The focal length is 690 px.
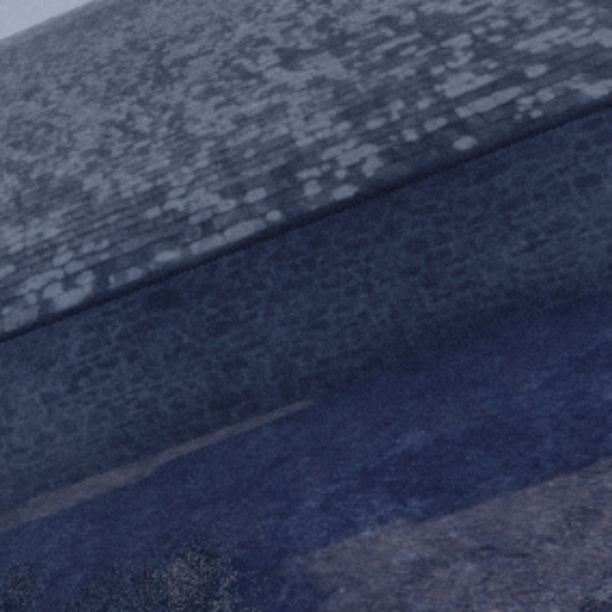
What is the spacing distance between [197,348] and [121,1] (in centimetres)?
972

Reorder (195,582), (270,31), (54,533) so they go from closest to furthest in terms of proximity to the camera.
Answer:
(195,582) < (54,533) < (270,31)

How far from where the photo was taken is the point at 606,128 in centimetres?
1191

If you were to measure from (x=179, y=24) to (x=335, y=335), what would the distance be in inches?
323

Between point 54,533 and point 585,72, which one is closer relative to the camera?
point 54,533

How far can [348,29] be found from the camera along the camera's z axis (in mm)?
13757

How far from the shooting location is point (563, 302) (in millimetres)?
12336

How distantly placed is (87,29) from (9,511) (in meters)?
11.1

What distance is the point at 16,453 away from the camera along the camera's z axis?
11.3 metres

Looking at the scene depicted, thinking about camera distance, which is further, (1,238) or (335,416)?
(1,238)

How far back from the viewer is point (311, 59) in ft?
43.9

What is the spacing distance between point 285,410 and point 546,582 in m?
5.82

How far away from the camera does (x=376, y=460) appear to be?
919 centimetres

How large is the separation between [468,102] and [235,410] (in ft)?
21.1

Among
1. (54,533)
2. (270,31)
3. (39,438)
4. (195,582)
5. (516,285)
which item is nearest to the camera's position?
(195,582)

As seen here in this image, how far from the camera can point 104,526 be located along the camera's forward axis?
9.66 meters

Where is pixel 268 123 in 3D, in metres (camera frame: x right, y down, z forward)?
(-0.73, -3.34, 12.48)

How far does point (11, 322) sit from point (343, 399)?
5.53m

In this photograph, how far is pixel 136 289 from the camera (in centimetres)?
1097

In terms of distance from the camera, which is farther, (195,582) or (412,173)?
(412,173)

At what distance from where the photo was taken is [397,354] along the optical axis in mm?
12052

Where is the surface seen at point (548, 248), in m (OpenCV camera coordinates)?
(3.73, -0.99, 12.13)

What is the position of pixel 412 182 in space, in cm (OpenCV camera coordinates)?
(158, -200, 1138)
